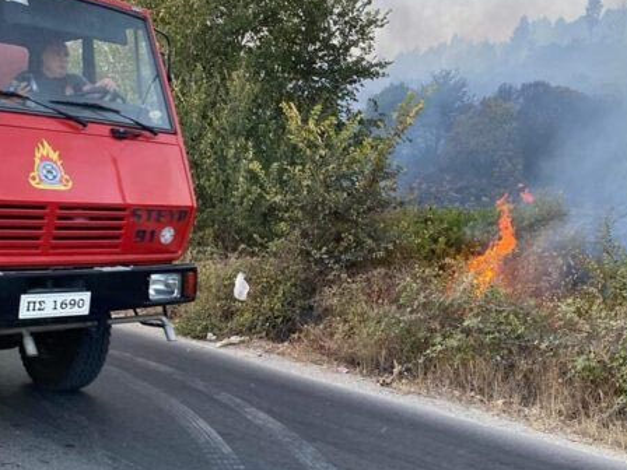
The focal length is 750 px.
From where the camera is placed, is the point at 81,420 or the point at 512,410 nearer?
the point at 81,420

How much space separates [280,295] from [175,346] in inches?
48.4

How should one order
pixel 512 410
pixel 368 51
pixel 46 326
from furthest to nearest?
1. pixel 368 51
2. pixel 512 410
3. pixel 46 326

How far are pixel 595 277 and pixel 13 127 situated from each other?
599 centimetres

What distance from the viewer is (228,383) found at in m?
5.84

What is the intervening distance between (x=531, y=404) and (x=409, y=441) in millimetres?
1444

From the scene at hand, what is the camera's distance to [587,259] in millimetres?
8084

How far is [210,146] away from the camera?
425 inches

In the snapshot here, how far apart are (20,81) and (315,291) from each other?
14.8 feet

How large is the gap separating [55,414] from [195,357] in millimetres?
2287

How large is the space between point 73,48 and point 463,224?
962 centimetres

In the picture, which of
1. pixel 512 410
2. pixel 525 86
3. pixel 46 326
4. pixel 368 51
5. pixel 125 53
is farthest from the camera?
pixel 525 86

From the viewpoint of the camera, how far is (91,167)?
13.3ft

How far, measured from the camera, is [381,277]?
7.62 metres

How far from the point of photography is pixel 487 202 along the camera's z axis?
81.3ft

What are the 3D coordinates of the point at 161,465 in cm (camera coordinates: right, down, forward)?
(-80, 121, 387)

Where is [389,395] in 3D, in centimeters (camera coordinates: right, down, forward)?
(61, 128, 600)

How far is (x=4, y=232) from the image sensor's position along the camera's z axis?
3654 millimetres

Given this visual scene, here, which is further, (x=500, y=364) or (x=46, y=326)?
(x=500, y=364)

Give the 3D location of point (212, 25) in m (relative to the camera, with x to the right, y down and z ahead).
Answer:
(-1.78, -3.65, 13.16)

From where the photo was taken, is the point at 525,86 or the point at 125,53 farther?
the point at 525,86

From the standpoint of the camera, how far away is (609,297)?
7417 millimetres

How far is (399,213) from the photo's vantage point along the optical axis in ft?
28.3
